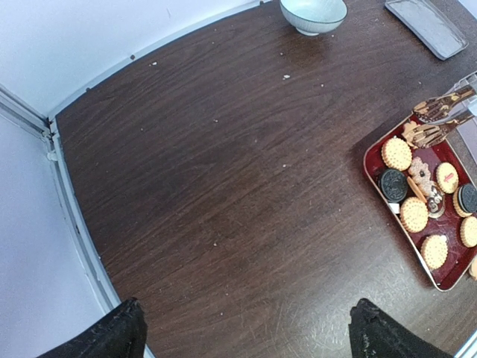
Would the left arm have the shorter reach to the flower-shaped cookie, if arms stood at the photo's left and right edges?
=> No.
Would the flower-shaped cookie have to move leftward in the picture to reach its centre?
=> Yes.
